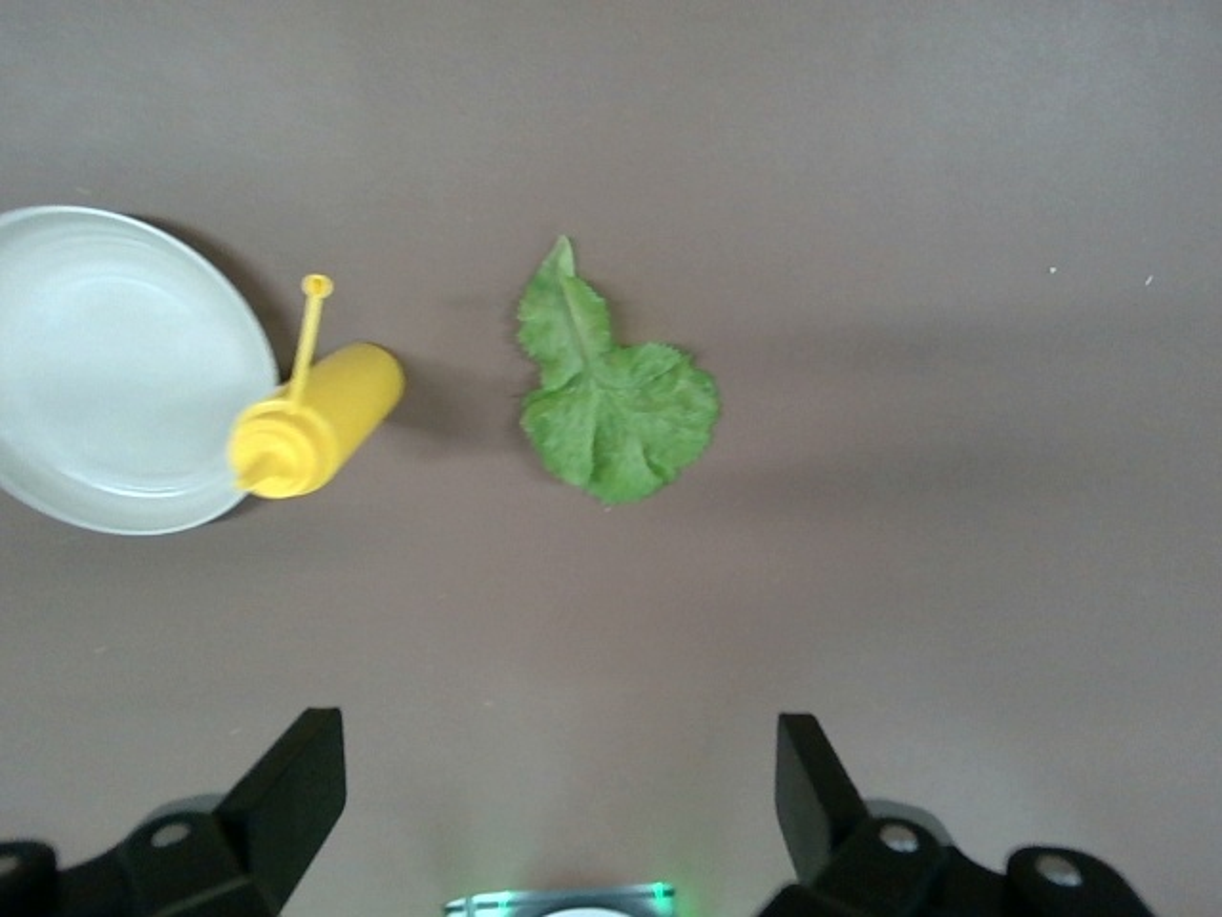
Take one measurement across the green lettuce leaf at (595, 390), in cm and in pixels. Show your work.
Physical span: about 14.4 cm
Endpoints: (518, 316), (679, 470)
Apparent span = sqrt((679 - 518)^2 + (470 - 316)^2) = 223 px
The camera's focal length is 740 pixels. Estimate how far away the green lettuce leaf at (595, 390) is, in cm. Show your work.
Depth = focal length * physical span / apparent span = 740 * 14.4 / 223 = 47.8 cm
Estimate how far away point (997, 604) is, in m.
0.55
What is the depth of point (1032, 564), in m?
0.54
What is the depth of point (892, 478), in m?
0.51
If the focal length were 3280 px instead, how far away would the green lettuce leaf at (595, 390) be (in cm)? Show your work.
Depth = focal length * physical span / apparent span = 3280 * 14.4 / 223 = 211.8 cm
